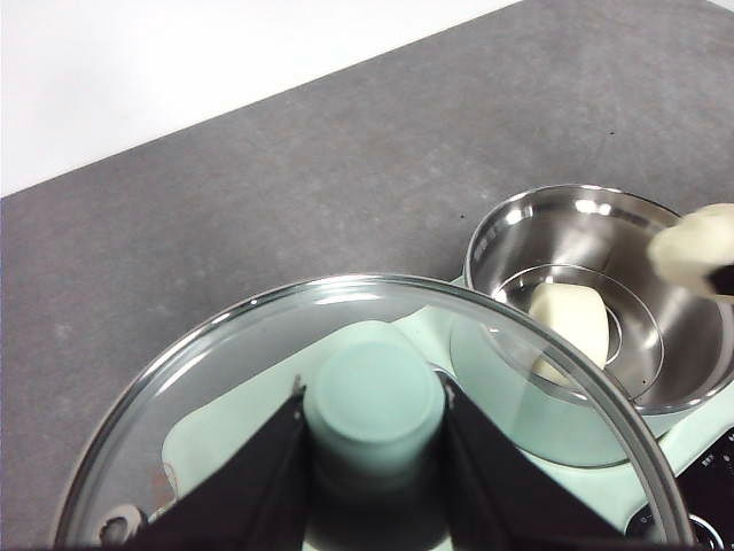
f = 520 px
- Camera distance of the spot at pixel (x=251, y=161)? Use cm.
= 57.2
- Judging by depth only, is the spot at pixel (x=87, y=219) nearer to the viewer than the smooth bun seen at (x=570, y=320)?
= No
